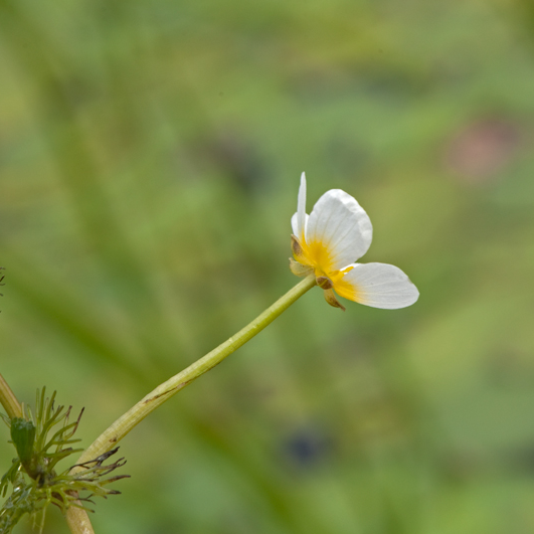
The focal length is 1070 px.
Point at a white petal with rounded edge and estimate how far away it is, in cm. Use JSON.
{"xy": [340, 227], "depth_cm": 10.0}
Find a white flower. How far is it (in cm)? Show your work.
Pixel: (341, 252)
Endpoints: (298, 190), (394, 308)
Size in the image = sqrt((394 - 298)^2 + (308 - 190)^2) = 152 px
True size ≈ 1.4 cm
Depth = focal length * true size / size in the image = 1070 * 1.4 / 152 = 9.9 cm
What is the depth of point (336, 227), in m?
0.10
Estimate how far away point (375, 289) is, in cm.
9.7
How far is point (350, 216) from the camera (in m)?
0.10
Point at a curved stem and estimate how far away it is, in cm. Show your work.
Pixel: (190, 374)
Endpoints: (77, 461), (313, 280)
Size in the image = sqrt((313 - 77)^2 + (461 - 280)^2) = 297 px
True size ≈ 2.5 cm
Depth = focal length * true size / size in the image = 1070 * 2.5 / 297 = 9.0 cm
